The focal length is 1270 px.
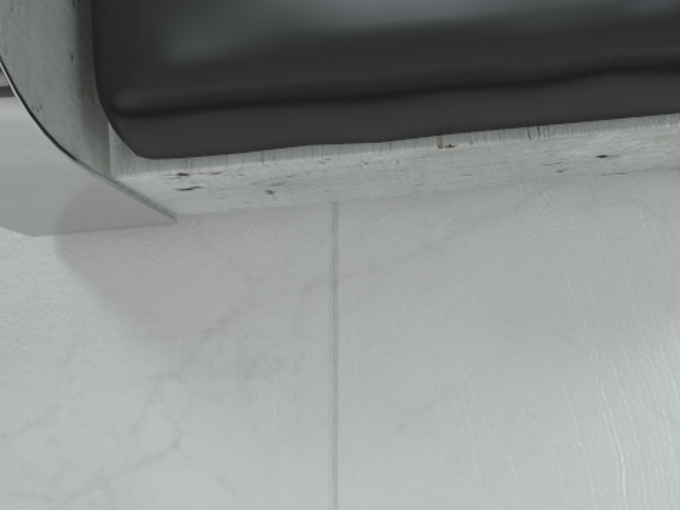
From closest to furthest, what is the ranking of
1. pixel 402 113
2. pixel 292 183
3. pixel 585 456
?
pixel 402 113, pixel 292 183, pixel 585 456

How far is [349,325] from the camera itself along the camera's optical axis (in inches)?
52.4

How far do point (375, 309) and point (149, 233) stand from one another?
9.9 inches

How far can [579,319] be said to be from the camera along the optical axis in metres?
1.32

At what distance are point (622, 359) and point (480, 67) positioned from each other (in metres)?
0.51

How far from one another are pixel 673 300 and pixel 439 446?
290 mm

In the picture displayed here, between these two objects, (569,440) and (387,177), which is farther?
(569,440)

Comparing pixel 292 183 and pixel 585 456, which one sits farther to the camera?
pixel 585 456

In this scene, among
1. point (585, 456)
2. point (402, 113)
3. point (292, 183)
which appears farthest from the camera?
point (585, 456)

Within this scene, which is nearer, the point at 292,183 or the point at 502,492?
the point at 292,183

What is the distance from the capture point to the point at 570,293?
132 centimetres

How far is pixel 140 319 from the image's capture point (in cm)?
135

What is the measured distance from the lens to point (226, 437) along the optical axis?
133 cm

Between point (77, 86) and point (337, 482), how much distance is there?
545mm

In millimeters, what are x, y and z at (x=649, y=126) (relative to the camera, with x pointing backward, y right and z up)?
(-1016, 250, 104)

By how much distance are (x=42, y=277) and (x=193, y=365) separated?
184 millimetres

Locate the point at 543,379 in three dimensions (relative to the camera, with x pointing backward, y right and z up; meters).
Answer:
(-1.32, 0.21, -0.13)

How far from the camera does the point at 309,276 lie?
1338 millimetres

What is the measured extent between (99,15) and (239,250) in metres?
0.45

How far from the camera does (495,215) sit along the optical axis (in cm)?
133

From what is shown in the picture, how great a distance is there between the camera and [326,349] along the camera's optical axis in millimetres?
1331

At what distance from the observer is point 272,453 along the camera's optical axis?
1.33 m

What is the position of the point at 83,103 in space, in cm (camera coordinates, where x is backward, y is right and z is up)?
(-97, -19, 11)
